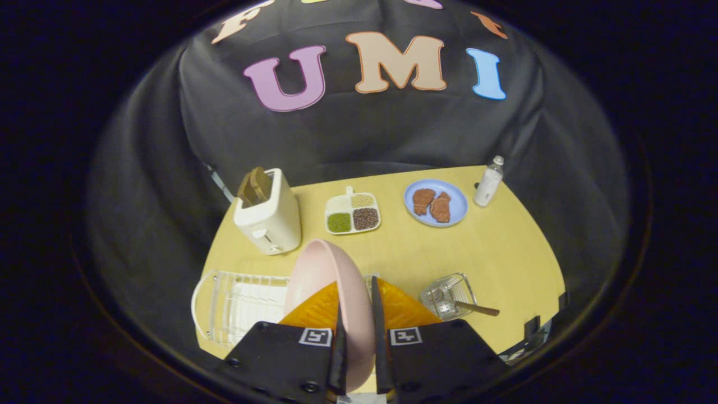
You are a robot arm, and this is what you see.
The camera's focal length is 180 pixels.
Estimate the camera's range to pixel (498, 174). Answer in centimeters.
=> 43 cm
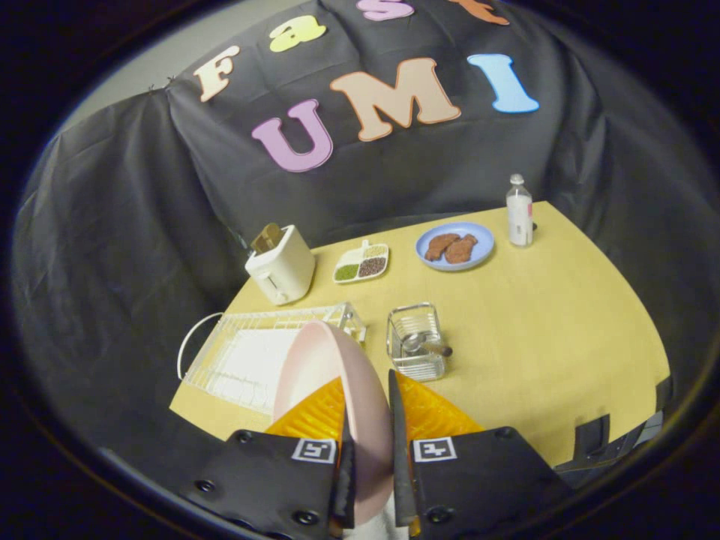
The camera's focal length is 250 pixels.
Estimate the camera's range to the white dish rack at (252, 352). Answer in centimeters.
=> 55 cm
